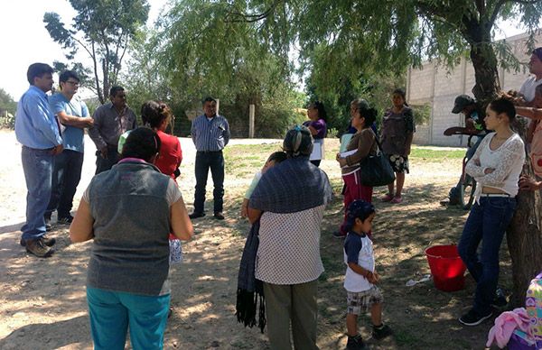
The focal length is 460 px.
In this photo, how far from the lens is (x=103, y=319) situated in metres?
2.53

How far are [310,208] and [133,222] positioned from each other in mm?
1081

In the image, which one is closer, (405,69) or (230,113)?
(405,69)

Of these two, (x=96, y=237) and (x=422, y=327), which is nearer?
(x=96, y=237)

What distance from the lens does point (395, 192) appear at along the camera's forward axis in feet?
26.8

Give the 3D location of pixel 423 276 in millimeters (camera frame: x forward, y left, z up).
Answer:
(4645, -1524, -1018)

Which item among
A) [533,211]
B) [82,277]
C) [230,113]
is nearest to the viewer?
[533,211]

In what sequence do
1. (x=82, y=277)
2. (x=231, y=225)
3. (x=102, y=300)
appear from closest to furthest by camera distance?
(x=102, y=300)
(x=82, y=277)
(x=231, y=225)

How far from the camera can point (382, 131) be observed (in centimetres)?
727

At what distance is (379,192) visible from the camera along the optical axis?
855cm

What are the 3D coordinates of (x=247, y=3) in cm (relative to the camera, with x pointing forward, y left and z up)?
(598, 31, 222)

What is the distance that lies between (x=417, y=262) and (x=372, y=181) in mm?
995

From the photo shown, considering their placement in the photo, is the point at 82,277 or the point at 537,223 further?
the point at 82,277

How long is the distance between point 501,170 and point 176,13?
4.39 m

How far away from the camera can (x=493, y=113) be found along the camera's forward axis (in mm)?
3383

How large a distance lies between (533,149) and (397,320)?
191cm

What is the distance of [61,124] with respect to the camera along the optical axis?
6.21 metres

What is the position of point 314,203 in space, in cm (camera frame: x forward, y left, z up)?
(292, -28, -18)

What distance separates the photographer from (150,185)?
8.22ft

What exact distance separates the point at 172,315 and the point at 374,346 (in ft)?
5.60

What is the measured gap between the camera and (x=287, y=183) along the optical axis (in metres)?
2.85

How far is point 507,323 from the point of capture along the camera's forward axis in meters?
2.91

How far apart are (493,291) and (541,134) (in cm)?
143
